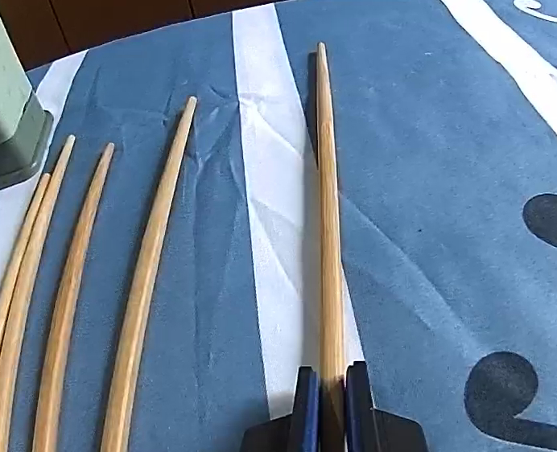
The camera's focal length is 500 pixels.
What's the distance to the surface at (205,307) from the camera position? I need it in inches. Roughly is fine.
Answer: Its depth is about 6 in.
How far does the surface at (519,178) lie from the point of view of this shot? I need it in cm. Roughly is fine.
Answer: It's roughly 17 cm from the lens.
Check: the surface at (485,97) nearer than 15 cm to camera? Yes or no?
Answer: no
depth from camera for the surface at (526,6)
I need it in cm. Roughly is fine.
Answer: 28 cm from the camera.
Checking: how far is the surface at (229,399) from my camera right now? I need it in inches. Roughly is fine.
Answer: About 5 in.
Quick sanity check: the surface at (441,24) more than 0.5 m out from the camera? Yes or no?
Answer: no
